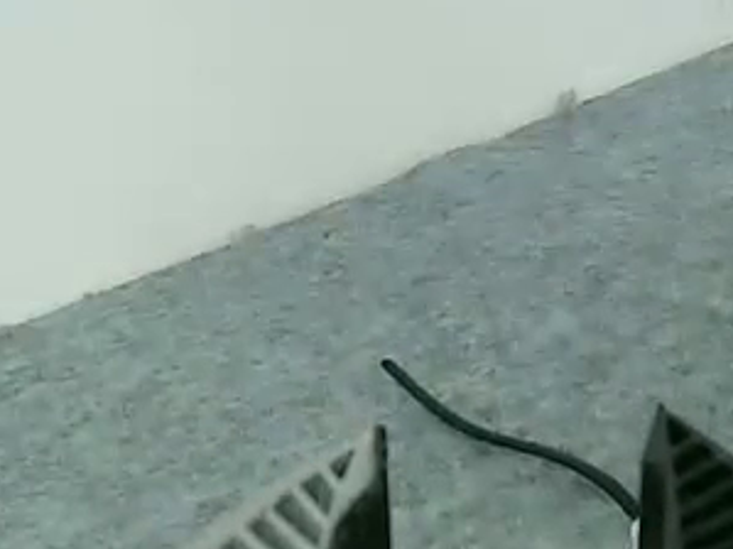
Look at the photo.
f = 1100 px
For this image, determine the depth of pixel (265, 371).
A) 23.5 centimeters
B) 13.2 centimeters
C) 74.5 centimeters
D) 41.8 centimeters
D
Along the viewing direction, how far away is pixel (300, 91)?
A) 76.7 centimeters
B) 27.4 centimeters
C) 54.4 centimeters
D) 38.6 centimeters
C
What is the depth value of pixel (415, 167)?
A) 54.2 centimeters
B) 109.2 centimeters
A
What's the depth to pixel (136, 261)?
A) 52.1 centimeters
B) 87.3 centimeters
A
